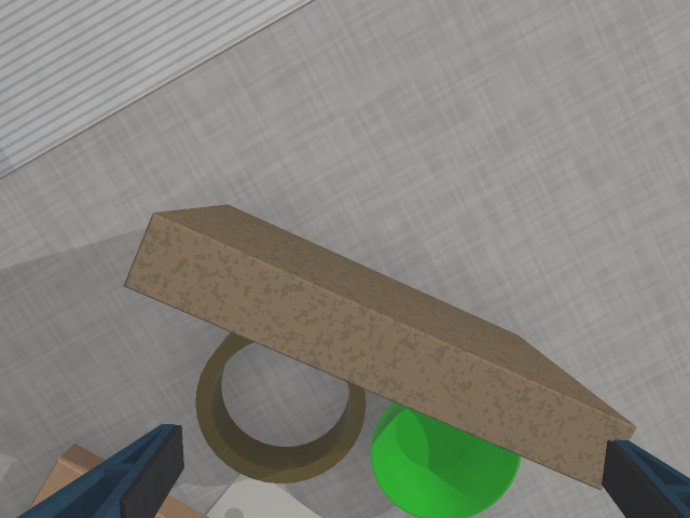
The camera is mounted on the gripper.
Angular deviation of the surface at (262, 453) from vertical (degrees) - 0°
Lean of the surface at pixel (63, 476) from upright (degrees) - 90°
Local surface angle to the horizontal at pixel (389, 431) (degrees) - 55°
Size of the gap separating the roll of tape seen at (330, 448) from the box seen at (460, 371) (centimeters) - 1.2 cm
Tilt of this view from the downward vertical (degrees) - 8°
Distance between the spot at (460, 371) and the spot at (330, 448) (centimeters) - 12.9 cm
